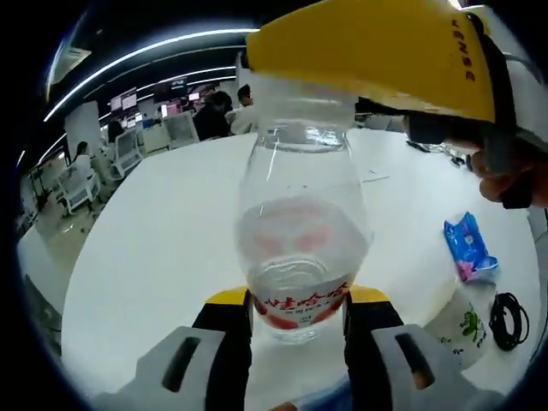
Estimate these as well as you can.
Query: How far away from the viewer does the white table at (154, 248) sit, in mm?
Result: Its depth is about 204 mm.
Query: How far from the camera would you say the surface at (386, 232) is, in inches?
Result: Approximately 9.6 in.
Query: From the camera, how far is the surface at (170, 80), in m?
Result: Estimated at 1.813 m.
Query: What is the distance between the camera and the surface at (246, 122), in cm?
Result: Looks like 164.0 cm.
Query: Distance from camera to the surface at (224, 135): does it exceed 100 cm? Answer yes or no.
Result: yes
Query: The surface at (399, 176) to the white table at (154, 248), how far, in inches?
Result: It comes to 21.7 in.
